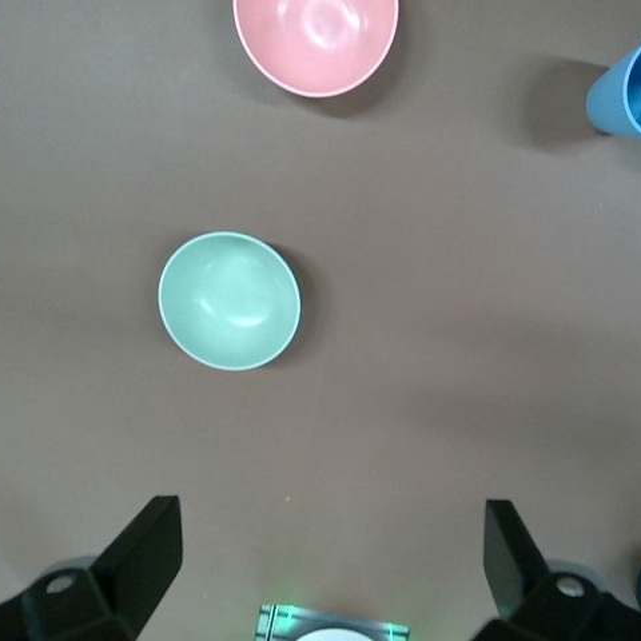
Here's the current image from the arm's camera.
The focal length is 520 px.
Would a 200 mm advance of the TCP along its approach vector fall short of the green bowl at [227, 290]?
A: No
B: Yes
B
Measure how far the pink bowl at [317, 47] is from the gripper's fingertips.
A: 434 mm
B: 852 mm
A
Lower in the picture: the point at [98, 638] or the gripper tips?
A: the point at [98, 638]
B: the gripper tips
A
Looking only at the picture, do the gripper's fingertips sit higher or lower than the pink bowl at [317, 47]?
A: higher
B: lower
B
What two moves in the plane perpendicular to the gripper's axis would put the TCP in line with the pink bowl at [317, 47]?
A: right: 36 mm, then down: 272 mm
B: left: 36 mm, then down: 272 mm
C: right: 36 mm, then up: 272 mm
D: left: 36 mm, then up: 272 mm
D
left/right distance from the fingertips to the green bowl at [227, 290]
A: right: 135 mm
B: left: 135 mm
B
